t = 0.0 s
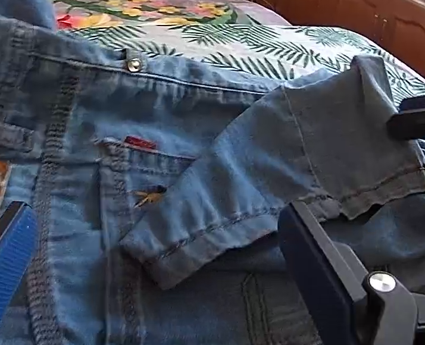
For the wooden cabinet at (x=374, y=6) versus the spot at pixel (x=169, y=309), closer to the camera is the spot at pixel (x=169, y=309).
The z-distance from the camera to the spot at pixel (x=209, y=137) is 24.0 cm.
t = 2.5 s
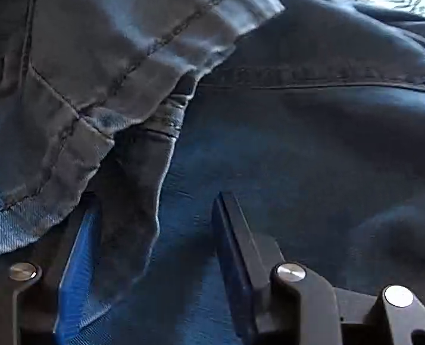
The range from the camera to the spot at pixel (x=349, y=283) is 11.7 cm.
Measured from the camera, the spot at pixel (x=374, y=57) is 14.3 cm away.
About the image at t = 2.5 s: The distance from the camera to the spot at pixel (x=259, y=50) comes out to 14.5 cm.
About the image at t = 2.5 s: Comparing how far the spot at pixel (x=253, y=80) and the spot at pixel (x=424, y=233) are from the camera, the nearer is the spot at pixel (x=424, y=233).
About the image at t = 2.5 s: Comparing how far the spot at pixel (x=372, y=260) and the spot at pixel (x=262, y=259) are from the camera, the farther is the spot at pixel (x=372, y=260).
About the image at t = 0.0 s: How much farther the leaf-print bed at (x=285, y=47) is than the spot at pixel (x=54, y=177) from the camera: 27.0 cm.
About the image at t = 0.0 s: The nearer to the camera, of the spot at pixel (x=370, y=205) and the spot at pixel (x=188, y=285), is the spot at pixel (x=188, y=285).
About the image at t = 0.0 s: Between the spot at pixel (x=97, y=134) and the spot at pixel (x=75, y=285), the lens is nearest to the spot at pixel (x=75, y=285).
